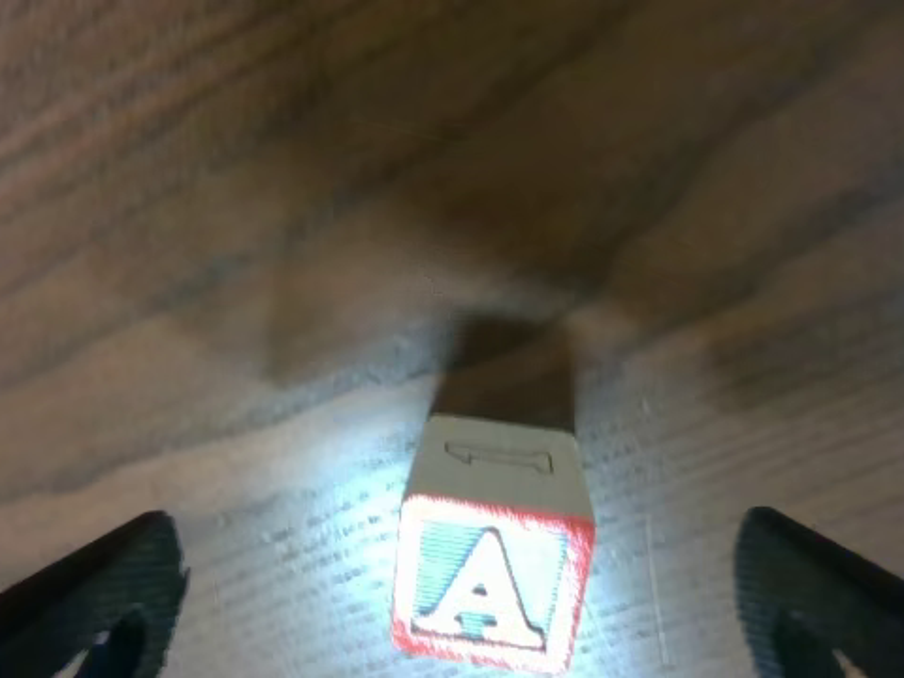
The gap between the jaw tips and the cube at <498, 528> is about 1 centimeter.
